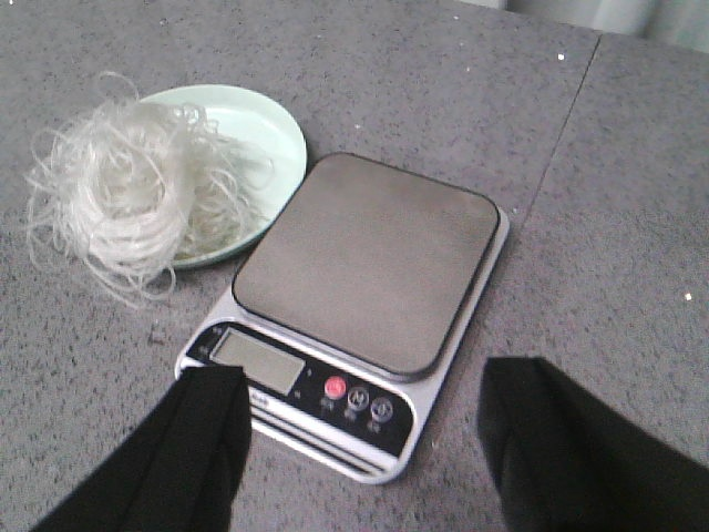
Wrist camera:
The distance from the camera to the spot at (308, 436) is 11.9 inches.
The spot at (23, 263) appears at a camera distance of 15.5 inches.
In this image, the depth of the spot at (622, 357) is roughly 13.4 inches.
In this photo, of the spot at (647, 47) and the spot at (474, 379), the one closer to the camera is the spot at (474, 379).
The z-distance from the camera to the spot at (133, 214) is 13.9 inches.
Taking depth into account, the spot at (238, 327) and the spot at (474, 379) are 5.9 inches apart.
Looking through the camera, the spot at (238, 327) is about 13.3 inches away.
